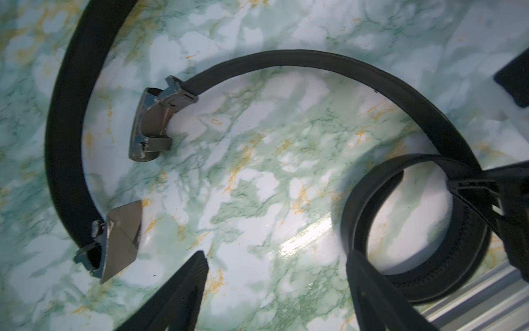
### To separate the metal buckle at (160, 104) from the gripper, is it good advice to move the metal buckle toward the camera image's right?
no

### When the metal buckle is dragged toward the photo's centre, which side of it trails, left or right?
left

